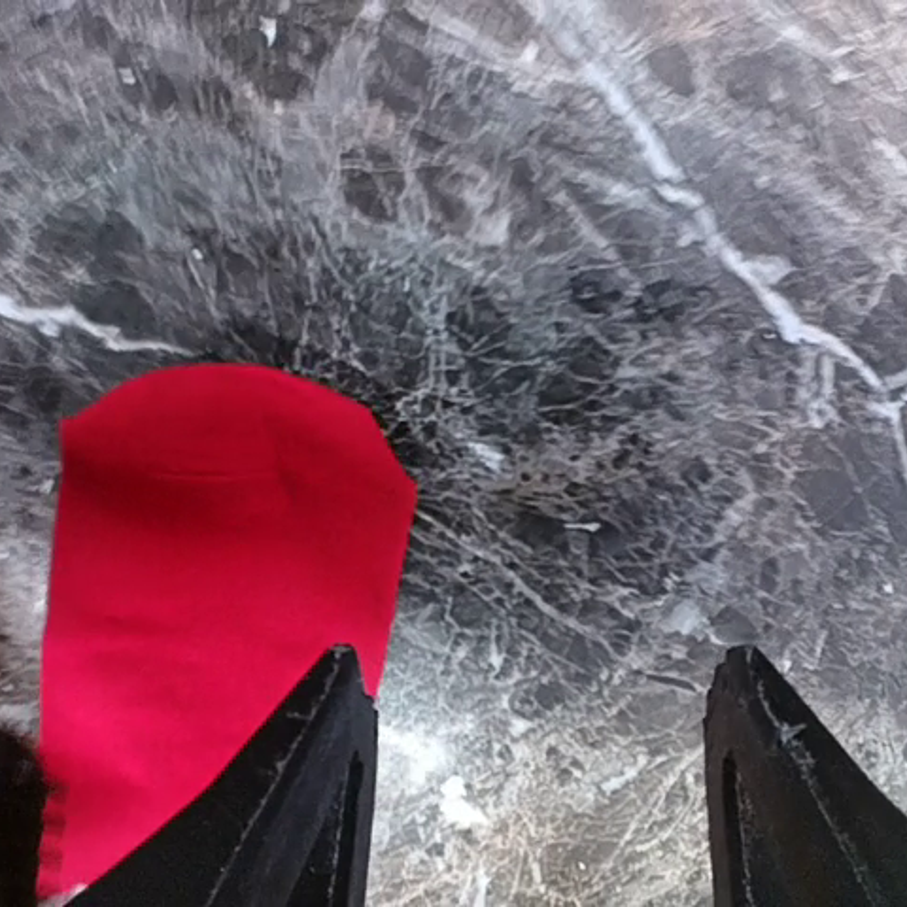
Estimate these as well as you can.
1. What forward advance puts the fingertips level with the red fabric at pixel (237, 501)?
Along the tool axis, the red fabric at pixel (237, 501) sits beyond the tool tip by 52 mm.
2. In this picture, the red fabric at pixel (237, 501) is left of the gripper or right?
The lateral correction needed for the red fabric at pixel (237, 501) is to the left.
